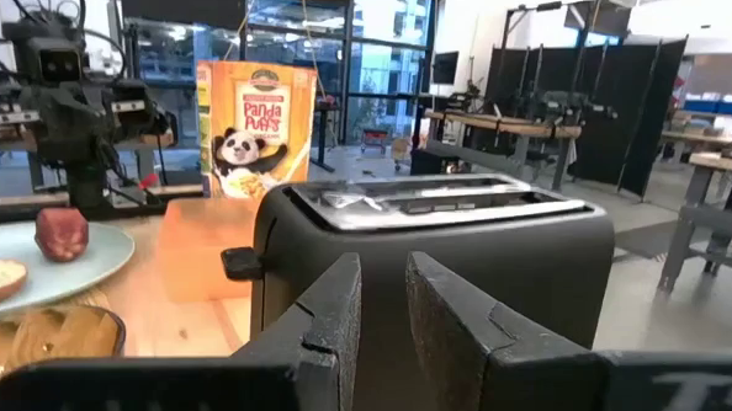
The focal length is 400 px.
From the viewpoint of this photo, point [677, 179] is 4.42 metres away.
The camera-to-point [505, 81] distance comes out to 3.69 metres.
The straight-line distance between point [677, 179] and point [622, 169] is 0.69 metres.
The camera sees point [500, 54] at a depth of 3.68 metres.
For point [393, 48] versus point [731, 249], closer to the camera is point [731, 249].
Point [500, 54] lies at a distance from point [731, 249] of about 2.27 metres.
